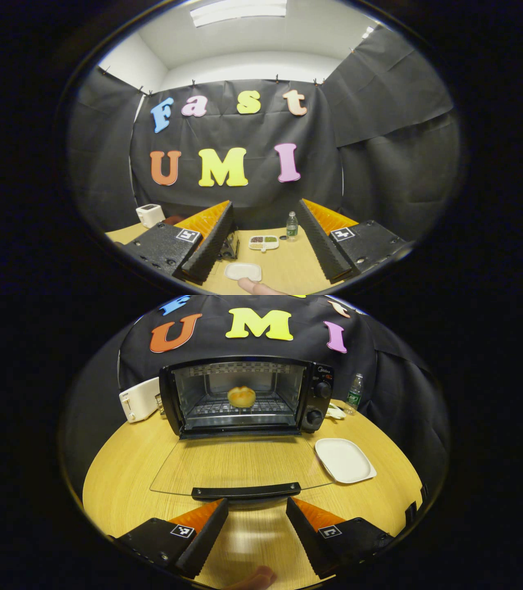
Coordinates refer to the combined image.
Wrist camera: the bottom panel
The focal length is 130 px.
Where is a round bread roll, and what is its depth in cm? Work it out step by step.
Position in the image: (241, 397)
Edges: (227, 397), (256, 397)
Size in the image = 256 - 227 = 29 px
Actual size: about 6.4 cm
Distance from the camera = focal length * actual size / size in the image = 130 * 6.4 / 29 = 28.7 cm
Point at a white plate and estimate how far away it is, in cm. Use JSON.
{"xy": [344, 459], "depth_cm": 24.0}
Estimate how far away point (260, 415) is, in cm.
28.5
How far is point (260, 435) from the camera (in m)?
0.30
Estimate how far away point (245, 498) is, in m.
0.15
